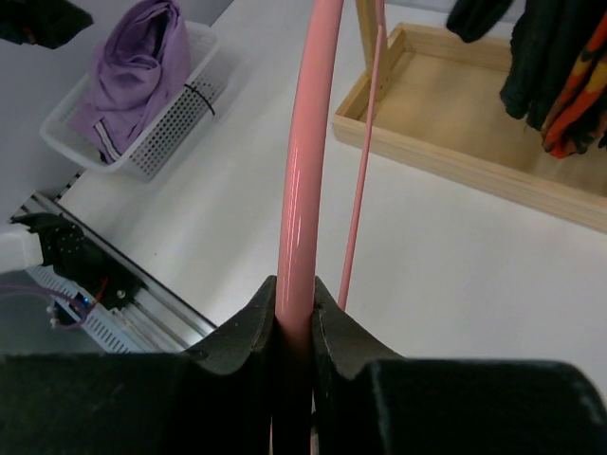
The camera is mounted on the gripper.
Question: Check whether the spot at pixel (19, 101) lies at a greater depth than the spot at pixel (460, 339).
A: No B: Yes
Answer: B

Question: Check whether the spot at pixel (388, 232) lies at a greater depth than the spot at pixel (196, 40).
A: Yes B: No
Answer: B

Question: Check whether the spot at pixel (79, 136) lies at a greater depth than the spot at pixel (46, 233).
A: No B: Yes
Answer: B

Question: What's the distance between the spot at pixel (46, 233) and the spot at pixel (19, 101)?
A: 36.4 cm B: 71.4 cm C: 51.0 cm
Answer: A

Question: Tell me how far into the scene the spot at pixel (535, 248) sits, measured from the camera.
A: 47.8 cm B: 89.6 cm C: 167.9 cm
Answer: A

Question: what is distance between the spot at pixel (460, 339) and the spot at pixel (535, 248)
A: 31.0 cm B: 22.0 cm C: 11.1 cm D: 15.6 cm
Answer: D

